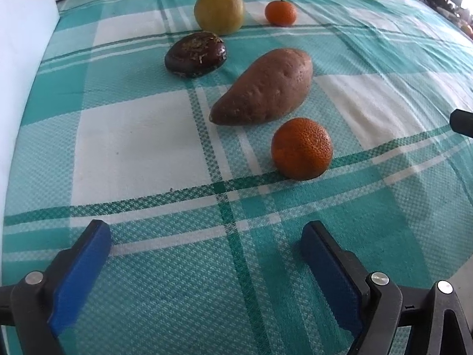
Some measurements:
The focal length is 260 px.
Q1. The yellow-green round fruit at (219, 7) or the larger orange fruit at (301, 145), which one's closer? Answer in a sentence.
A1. In the depth comparison of the larger orange fruit at (301, 145) and the yellow-green round fruit at (219, 7), the closer one is the larger orange fruit.

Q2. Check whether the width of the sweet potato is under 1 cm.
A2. No.

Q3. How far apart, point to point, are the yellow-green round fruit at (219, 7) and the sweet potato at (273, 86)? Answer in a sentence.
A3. Measured in 3D, the distance from the yellow-green round fruit at (219, 7) to the sweet potato at (273, 86) is 11.9 cm.

